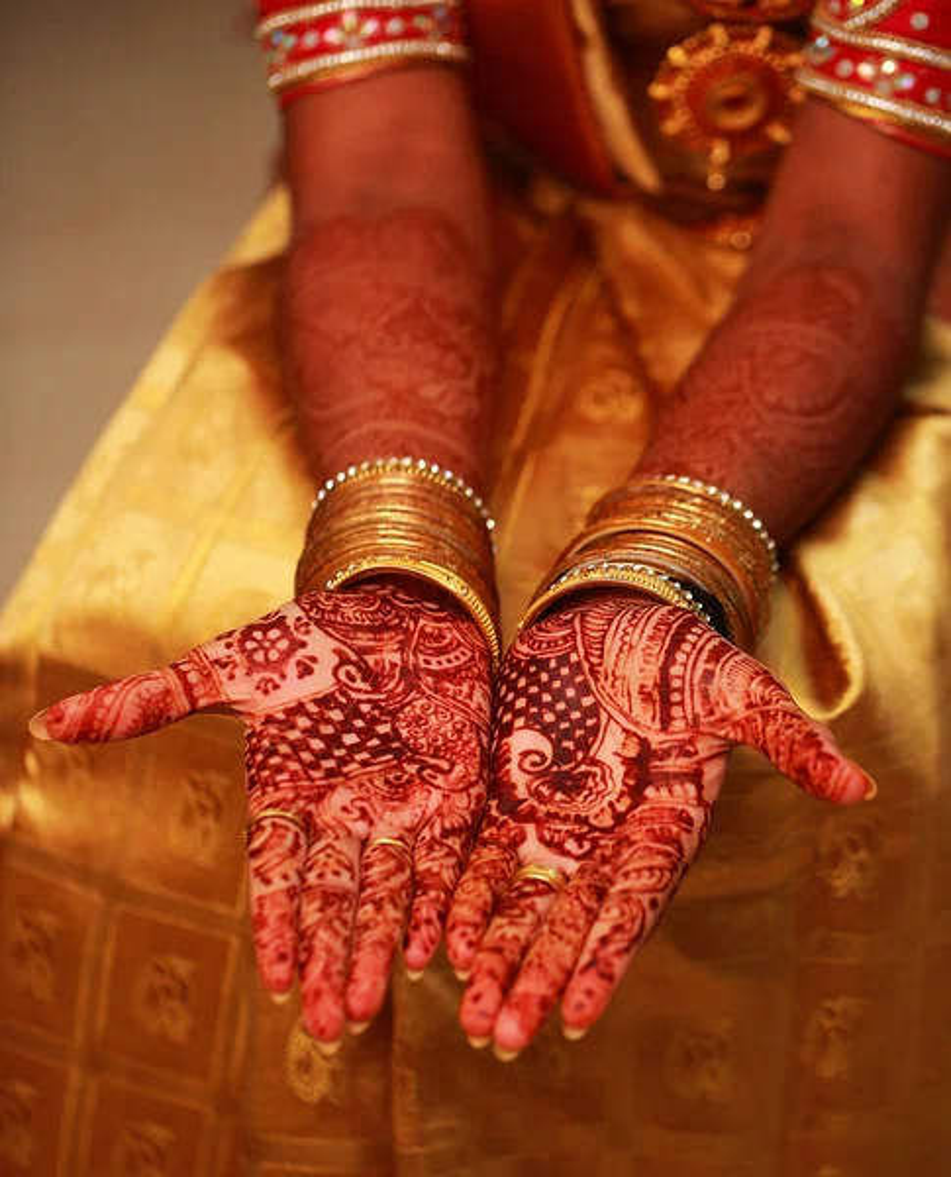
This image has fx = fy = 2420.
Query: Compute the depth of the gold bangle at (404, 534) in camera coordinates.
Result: ~0.823 metres
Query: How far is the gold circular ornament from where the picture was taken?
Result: ~0.951 metres
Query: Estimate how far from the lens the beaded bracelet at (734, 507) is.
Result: ~0.832 metres
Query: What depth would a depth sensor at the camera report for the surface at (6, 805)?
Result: ~0.894 metres
